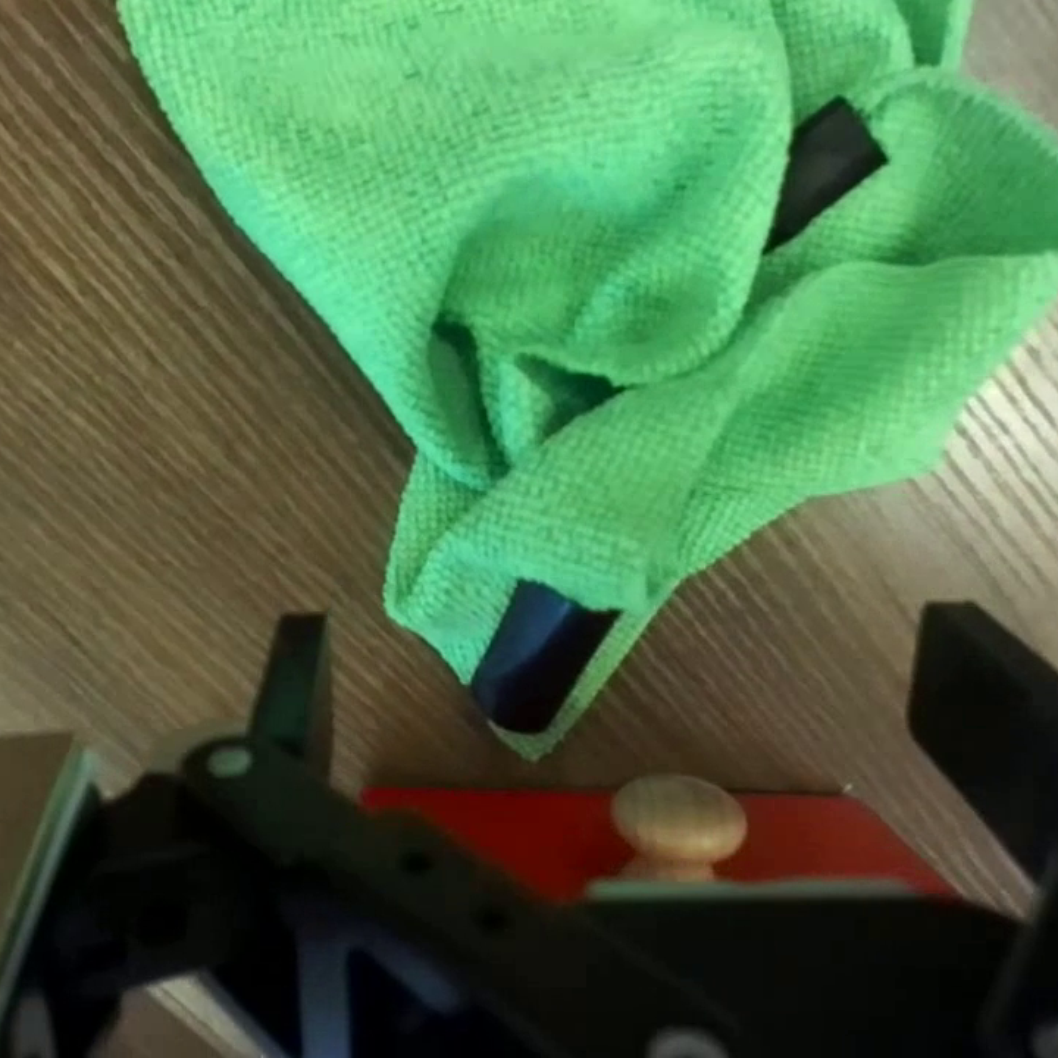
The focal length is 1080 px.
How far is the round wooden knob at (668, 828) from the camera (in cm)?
19.3
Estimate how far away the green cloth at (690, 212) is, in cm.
18.4
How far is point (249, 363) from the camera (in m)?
0.223
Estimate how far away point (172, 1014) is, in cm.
26.5
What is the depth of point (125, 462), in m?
0.228
